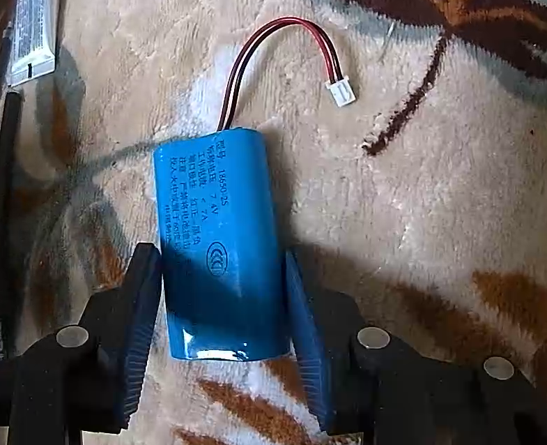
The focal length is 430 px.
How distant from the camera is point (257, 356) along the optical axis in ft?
0.367

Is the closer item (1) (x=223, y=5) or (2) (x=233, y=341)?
(2) (x=233, y=341)

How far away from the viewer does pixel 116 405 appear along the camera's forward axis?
0.068m

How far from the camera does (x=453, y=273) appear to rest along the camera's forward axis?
0.356ft

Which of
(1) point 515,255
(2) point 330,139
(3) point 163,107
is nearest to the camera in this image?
(1) point 515,255

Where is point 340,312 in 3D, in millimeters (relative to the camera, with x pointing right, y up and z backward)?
(15, -20, -93)

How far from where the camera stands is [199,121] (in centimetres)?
14.0

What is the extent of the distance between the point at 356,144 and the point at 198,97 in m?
0.057

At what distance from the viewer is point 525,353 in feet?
0.319

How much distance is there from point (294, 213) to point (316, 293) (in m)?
0.032

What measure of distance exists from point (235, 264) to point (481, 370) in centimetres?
6.8

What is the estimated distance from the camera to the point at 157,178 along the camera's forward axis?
0.122m

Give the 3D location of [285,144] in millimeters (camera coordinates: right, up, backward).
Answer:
(4, 24, -129)

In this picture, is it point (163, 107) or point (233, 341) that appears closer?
point (233, 341)

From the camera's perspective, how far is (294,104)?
5.09 inches

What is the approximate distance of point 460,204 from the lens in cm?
11.0

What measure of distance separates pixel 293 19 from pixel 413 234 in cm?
7.9

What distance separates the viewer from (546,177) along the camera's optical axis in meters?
0.102

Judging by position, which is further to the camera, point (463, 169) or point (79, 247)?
point (79, 247)

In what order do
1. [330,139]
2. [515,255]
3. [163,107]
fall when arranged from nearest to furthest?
[515,255] → [330,139] → [163,107]

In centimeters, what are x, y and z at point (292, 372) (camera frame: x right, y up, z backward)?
(0.6, -4.4, -12.2)

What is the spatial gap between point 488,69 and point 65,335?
0.422 feet
